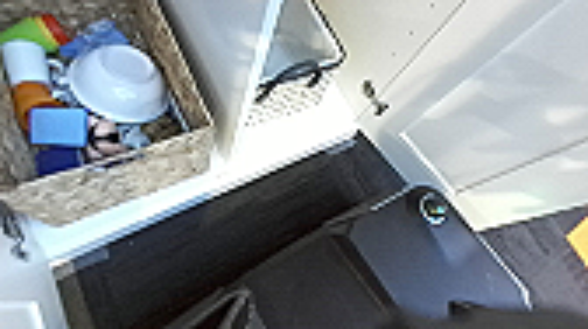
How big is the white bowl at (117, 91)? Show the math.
Real size ≈ 14.0 cm
Opposite edges: (117, 47), (117, 120)
Size in pixels = 120 − 47 = 73 px
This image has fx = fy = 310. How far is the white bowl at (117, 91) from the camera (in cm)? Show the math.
Distance = focal length × real size ÷ size in pixels = 310 × 14.0 ÷ 73 = 59.5 cm
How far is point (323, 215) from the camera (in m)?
0.84
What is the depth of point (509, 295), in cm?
55.8
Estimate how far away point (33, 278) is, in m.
0.49
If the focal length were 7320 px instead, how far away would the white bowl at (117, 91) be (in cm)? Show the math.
Distance = focal length × real size ÷ size in pixels = 7320 × 14.0 ÷ 73 = 1403.8 cm
